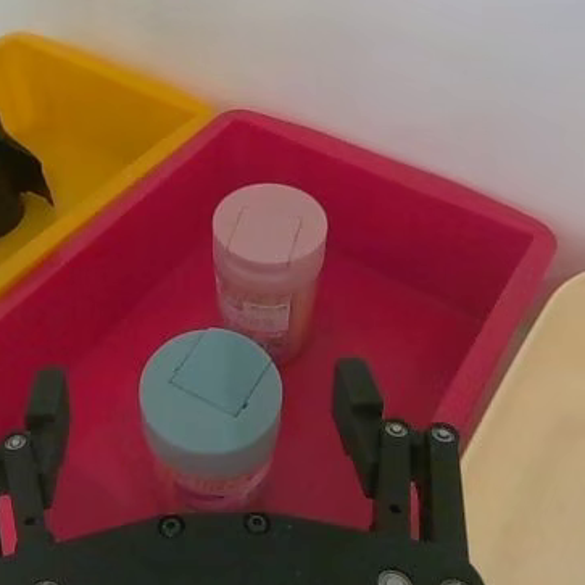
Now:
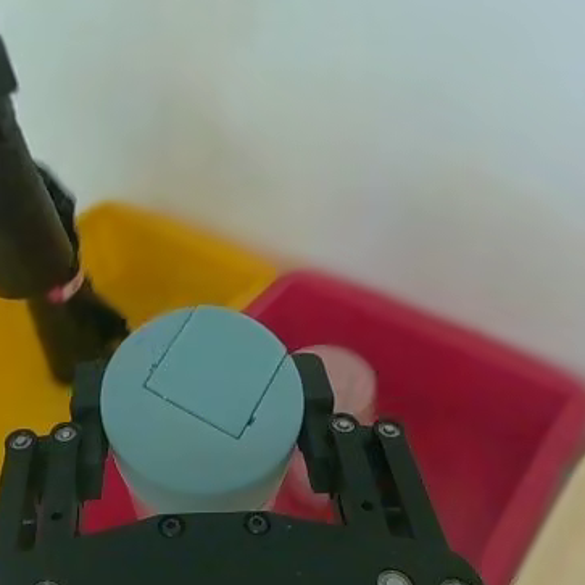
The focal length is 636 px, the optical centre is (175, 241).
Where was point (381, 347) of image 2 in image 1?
[330, 190]
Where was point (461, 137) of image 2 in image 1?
out of view
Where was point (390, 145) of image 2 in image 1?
out of view
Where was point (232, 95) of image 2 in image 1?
out of view
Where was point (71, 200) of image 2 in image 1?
out of view
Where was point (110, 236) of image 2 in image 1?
[21, 69]
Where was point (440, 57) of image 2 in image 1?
out of view
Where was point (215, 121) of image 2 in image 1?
out of view
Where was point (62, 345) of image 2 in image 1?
out of view
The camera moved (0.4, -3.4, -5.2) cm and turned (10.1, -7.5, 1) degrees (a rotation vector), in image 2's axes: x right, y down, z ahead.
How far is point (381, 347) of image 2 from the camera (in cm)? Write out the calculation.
Same point in image 1: (330, 190)
Lens distortion: small
With the camera's turn undone = (330, 190) rotated by (-10.1, 7.5, -1) degrees = (422, 299)
Disparity in y = 299 − 347 = -48 px
Pixels from centre = 299 − 241 = 58 px
Depth = (focal length × move down − pixels from centre × move ahead) ÷ disparity = (636 × (-3.4) − 58 × (-5.2)) ÷ (-48) = (-2162.4 − (-301.6)) ÷ (-48) = -1860.8 ÷ (-48) = 38.8 cm
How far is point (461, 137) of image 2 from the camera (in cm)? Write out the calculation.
Same point in image 1: out of view, so can't triangulate
Depth by eye ≈ 30.2 cm
